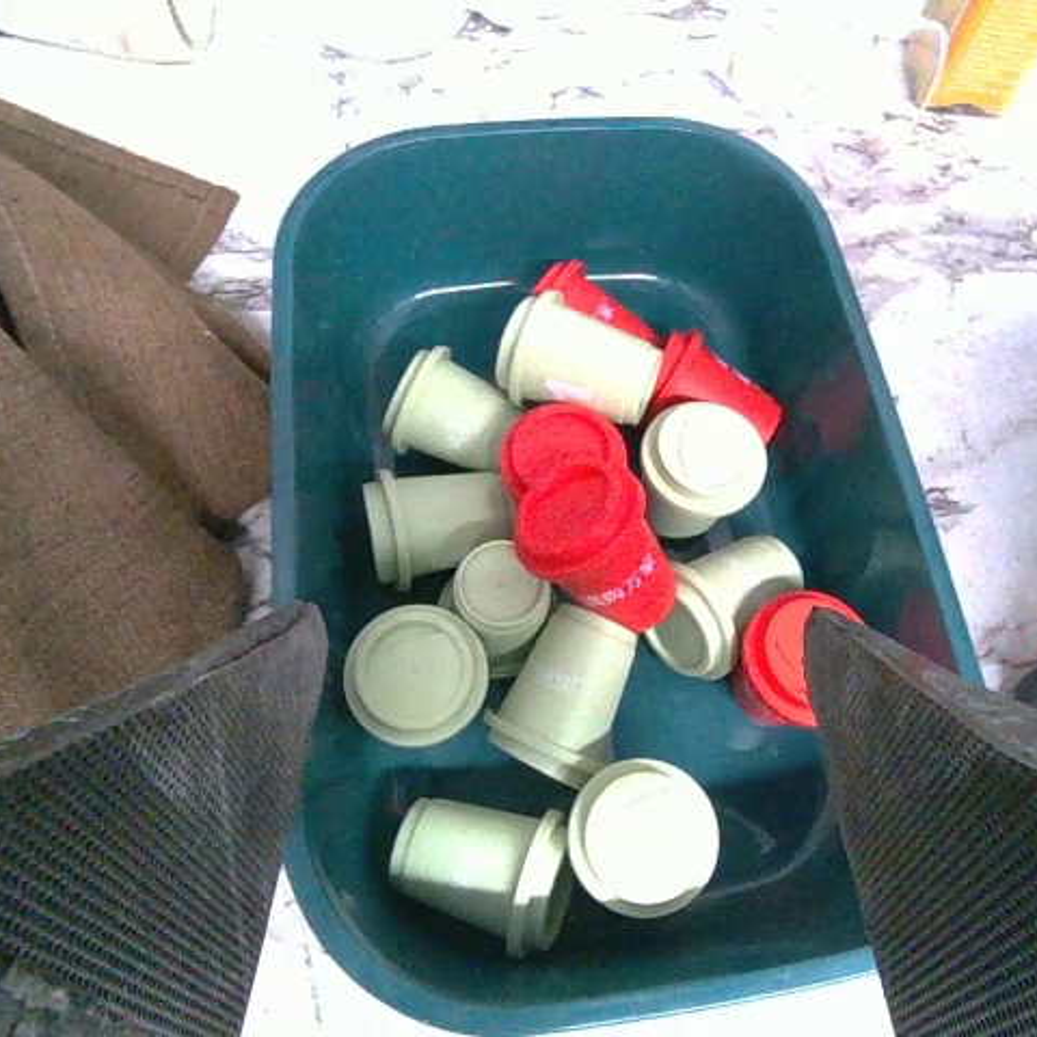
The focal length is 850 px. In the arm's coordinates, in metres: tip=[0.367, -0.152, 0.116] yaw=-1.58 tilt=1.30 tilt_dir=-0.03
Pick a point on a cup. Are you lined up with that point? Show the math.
Cup: at (487, 865)
Spot straight below the gripper: (523, 710)
Error right in the image ≈ -0.009 m
Error up in the image ≈ -0.037 m
Image right, in the arm's axes = (cos(yaw), sin(yaw)) = (cos(-1.58), sin(-1.58)) = (-0.009, -1.000)
Image up, in the arm's axes = (-sin(yaw), cos(yaw)) = (1.000, -0.009)
Move = error right · image right + error up · image up = -0.009 · (-0.009, -1.000) + (-0.037) · (1.000, -0.009) = (-0.037, 0.009) m
Target = tip + move = (0.367, -0.152) + (-0.037, 0.009) = (0.330, -0.143) m
Distance to move = √((-0.037)² + 0.009²) = 0.038 m
Lined up (within 0.02 m)? 0.038 ≥ 0.02, so no
